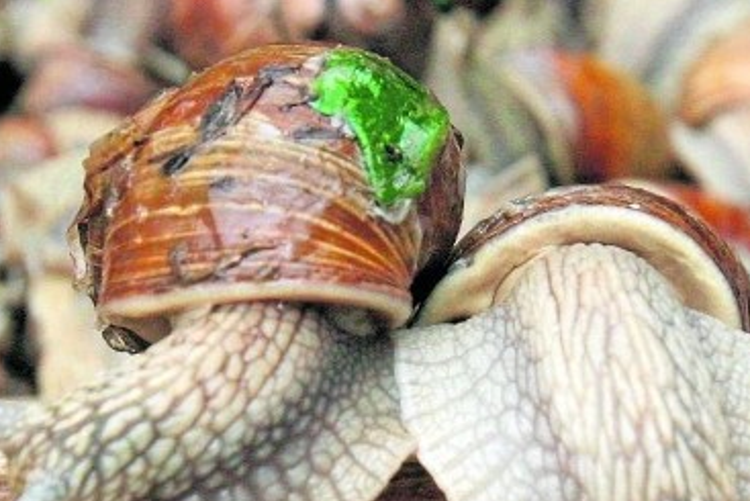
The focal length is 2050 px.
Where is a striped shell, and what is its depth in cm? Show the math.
Location: (256, 197)
Edge pixels: (76, 217), (460, 176)
Apparent size = sqrt((460 - 76)^2 + (217 - 176)^2) = 386 px
Physical size ≈ 3.8 cm
Depth = focal length * physical size / apparent size = 2050 * 3.8 / 386 = 20.2 cm
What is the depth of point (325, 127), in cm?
20.4
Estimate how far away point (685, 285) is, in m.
0.214
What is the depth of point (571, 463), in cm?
19.3
